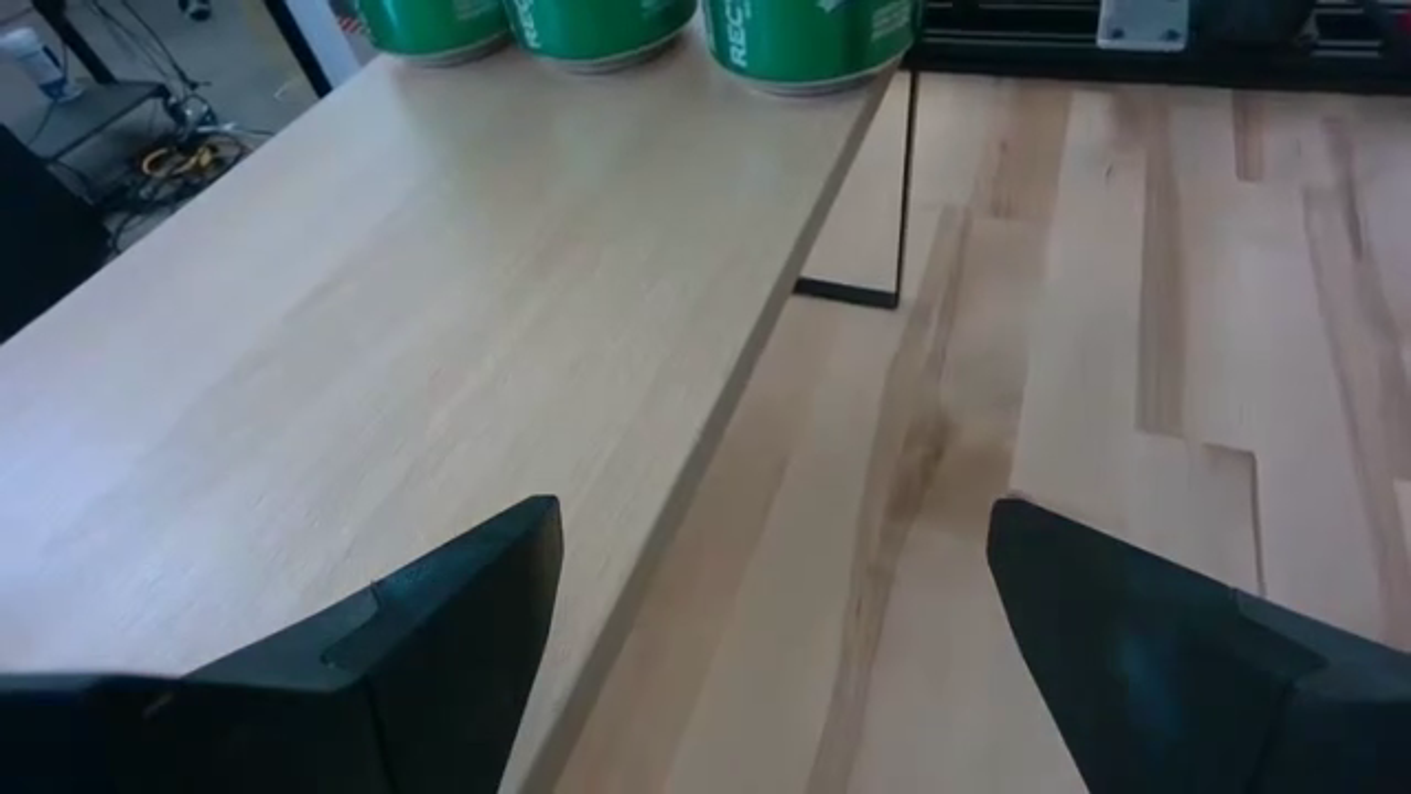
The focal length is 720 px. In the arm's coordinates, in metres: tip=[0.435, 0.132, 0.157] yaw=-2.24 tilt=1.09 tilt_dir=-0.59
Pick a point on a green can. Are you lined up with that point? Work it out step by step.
Green can: at (433, 31)
Going straight down, the gripper lands: below the picture
Offset right in the picture ≈ -0.105 m
Offset up in the picture ≈ 0.196 m
Picture right, in the arm's axes = (cos(yaw), sin(yaw)) = (cos(-2.24), sin(-2.24)) = (-0.620, -0.784)
Picture up, in the arm's axes = (-sin(yaw), cos(yaw)) = (0.784, -0.620)
Move = offset right * picture right + offset up * picture up = -0.105 * (-0.620, -0.784) + 0.196 * (0.784, -0.620) = (0.219, -0.039) m
New position = tip + move = (0.435, 0.132) + (0.219, -0.039) = (0.654, 0.093) m
Length of the move = sqrt(0.219^2 + (-0.039)^2) = 0.222 m
Lined up (within 0.02 m)? 0.222 >= 0.02, so no
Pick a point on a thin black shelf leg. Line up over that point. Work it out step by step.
Thin black shelf leg: at (878, 298)
Going straight down, the gripper lands: below the picture
Offset right in the picture ≈ 0.052 m
Offset up in the picture ≈ 0.222 m
Picture right, in the arm's axes = (cos(yaw), sin(yaw)) = (cos(-2.24), sin(-2.24)) = (-0.620, -0.784)
Picture up, in the arm's axes = (-sin(yaw), cos(yaw)) = (0.784, -0.620)
Move = offset right * picture right + offset up * picture up = 0.052 * (-0.620, -0.784) + 0.222 * (0.784, -0.620) = (0.142, -0.178) m
New position = tip + move = (0.435, 0.132) + (0.142, -0.178) = (0.577, -0.046) m
Length of the move = sqrt(0.142^2 + (-0.178)^2) = 0.228 m
Already lined up (within 0.02 m)? 0.228 >= 0.02, so no
